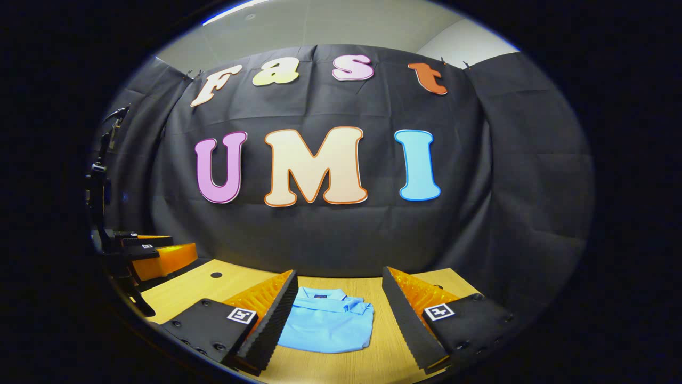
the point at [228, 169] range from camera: 21 in
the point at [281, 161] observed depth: 22 in
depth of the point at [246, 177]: 22 in
